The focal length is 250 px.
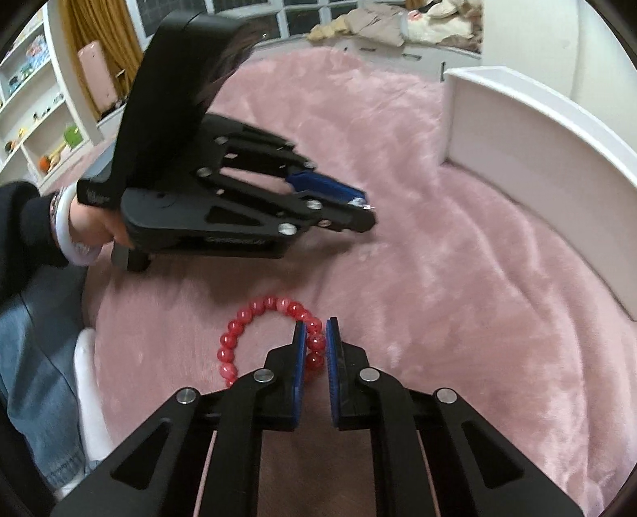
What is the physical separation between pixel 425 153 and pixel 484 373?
20.6 centimetres

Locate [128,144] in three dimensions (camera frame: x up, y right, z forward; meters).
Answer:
(0.042, -0.069, 0.064)

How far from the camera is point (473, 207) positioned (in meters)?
0.174

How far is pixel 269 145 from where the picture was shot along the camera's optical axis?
15.7 centimetres

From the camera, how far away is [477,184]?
0.614ft

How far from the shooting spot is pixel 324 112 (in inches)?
12.19

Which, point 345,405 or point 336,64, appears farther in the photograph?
point 336,64

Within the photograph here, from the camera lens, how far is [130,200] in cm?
8.0

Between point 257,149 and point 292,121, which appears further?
point 292,121

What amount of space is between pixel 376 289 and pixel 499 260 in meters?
0.094

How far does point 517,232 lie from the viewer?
15.1 centimetres

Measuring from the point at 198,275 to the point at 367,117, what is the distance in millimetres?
272

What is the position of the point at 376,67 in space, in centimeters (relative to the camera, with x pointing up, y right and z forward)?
(49.4, 14.9, 49.4)

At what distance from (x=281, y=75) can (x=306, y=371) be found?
60.1cm

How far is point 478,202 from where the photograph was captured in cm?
17.6

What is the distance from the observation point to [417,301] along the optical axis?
0.141 m

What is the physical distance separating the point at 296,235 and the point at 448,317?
0.100 m

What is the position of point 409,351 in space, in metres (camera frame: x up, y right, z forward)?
(-0.051, 0.050, 0.125)

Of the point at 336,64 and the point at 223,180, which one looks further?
the point at 336,64

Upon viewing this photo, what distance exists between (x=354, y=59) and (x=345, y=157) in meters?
0.570

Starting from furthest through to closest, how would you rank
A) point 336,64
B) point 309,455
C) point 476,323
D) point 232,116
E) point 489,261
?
point 336,64 > point 232,116 > point 489,261 > point 476,323 > point 309,455

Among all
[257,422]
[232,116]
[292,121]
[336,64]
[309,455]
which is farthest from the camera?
[336,64]

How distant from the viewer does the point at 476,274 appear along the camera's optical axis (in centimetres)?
14.3
